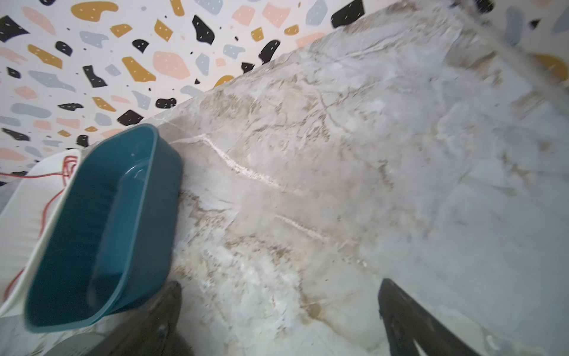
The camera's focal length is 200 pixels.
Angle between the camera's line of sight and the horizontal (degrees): 59
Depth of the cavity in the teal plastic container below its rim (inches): 2.4
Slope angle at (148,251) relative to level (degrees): 87
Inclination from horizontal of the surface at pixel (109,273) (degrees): 5
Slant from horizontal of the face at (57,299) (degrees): 87
